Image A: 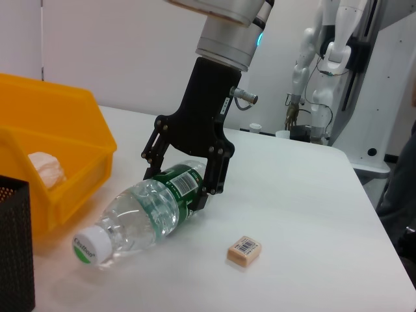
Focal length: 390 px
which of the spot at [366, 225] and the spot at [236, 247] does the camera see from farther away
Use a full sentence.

Checking the spot at [366, 225] against the spot at [236, 247], the farther from the camera turns out to be the spot at [366, 225].

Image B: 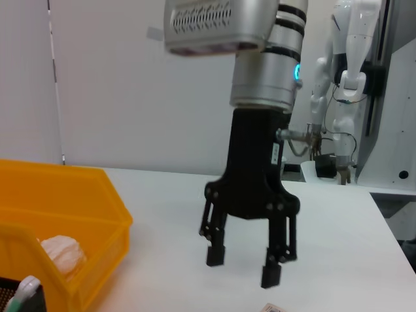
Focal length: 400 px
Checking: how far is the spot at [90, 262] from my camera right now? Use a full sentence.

The distance from the camera to the spot at [90, 262] is 0.377 m.

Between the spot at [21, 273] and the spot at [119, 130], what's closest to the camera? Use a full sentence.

Of the spot at [21, 273] and the spot at [119, 130], the shallower in depth is the spot at [21, 273].

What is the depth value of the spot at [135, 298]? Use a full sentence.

The spot at [135, 298] appears at a camera distance of 0.426 m.

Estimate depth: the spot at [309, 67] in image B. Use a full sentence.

The camera is separated from the spot at [309, 67] in image B by 2.408 m.

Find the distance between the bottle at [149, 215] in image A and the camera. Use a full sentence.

From the lens, the bottle at [149, 215] in image A is about 0.370 m away.

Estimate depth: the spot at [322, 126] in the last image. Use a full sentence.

The spot at [322, 126] in the last image is at a depth of 2.324 m.

